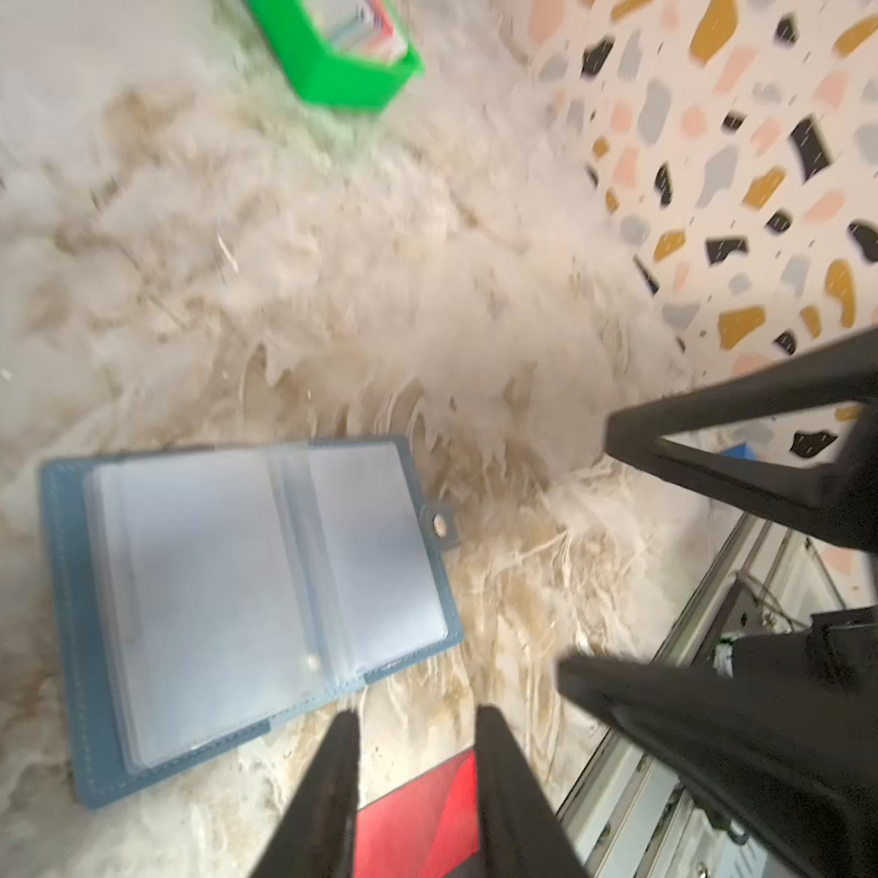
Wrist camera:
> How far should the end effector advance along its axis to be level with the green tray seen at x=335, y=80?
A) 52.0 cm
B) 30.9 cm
B) 30.9 cm
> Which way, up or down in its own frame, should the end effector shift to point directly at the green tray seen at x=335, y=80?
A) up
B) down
A) up
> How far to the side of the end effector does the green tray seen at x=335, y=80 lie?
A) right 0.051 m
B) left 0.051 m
B) left 0.051 m
